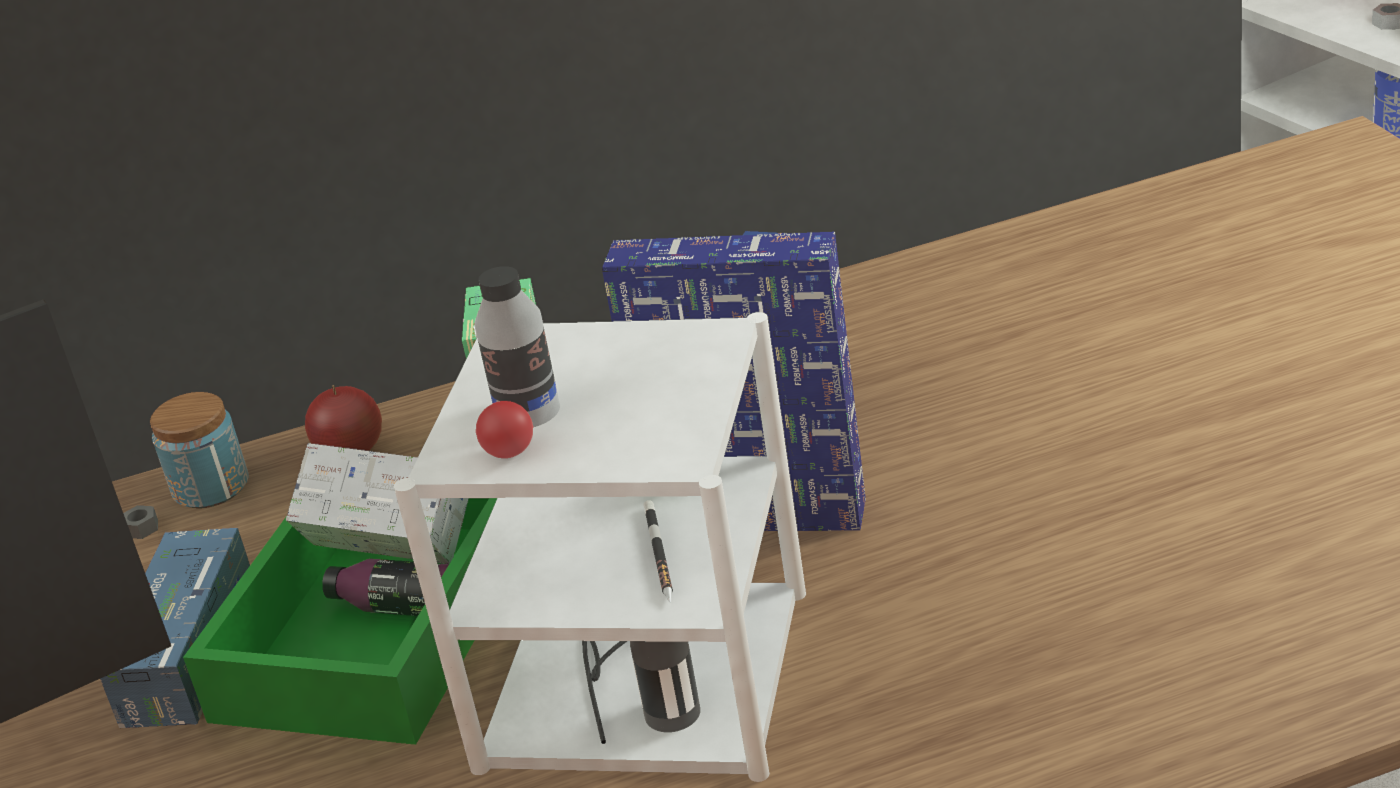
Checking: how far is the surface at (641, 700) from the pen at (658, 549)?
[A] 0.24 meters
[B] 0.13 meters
B
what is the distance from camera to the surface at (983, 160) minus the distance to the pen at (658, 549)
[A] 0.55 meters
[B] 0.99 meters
B
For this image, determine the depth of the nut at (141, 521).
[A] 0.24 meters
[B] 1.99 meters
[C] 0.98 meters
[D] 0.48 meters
B
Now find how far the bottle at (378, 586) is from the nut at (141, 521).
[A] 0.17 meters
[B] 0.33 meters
B
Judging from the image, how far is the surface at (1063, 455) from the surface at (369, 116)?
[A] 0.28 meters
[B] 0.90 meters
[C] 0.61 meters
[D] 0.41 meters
B
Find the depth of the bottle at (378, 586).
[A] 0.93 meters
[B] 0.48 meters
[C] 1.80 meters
C
